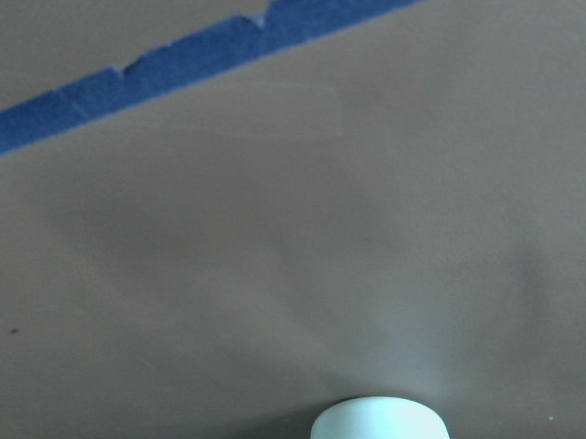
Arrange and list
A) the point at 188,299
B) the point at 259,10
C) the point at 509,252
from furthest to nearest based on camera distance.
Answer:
1. the point at 188,299
2. the point at 509,252
3. the point at 259,10

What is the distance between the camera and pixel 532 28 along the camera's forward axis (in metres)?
0.088

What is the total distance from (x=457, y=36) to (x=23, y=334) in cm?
17.2

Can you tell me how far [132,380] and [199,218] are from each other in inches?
3.86

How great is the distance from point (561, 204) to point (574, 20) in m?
0.047

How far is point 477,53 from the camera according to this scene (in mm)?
91

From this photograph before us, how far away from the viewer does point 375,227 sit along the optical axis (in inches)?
4.87

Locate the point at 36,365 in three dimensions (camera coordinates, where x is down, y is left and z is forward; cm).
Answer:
(5.8, 10.2, 18.2)

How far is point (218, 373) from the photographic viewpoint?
17.8 centimetres

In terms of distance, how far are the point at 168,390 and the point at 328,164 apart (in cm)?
13.0

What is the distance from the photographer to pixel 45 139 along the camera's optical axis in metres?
0.111

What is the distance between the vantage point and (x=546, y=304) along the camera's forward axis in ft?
0.463

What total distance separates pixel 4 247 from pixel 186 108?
0.079 m

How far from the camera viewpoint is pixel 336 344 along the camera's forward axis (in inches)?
6.37

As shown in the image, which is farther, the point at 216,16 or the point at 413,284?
the point at 413,284

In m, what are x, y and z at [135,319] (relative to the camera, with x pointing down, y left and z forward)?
(0.034, 0.054, 0.157)

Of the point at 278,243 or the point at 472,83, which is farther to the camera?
the point at 278,243

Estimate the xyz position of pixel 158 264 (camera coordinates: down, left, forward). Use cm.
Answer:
(1.4, 4.0, 13.8)

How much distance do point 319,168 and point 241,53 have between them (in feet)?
0.108

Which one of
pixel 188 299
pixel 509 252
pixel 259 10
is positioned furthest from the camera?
pixel 188 299

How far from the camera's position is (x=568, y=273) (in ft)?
0.431

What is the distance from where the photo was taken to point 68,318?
15.9 cm

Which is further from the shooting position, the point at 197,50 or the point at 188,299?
the point at 188,299
